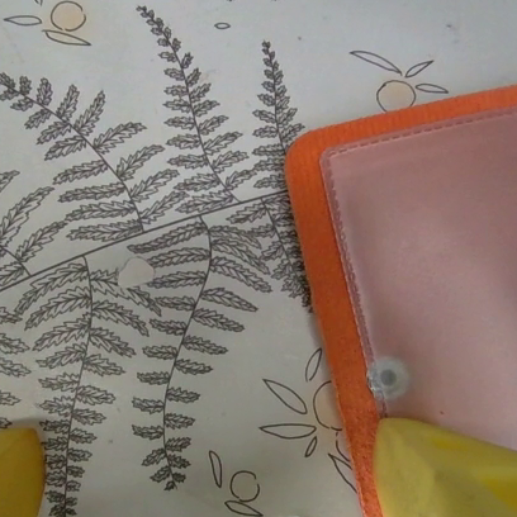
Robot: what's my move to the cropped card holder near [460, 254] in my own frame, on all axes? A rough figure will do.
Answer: 52 mm to the right, then 30 mm up, then 23 mm forward
